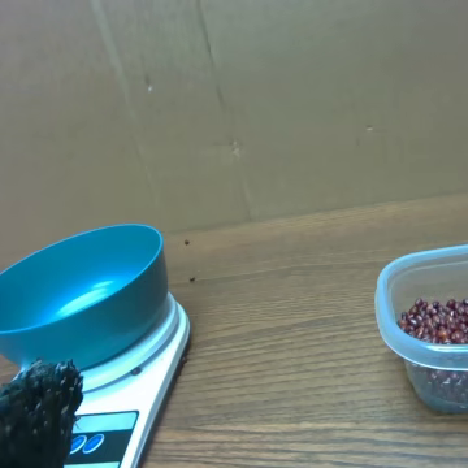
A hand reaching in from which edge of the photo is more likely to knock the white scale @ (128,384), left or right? left
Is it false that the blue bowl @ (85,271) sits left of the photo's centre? no
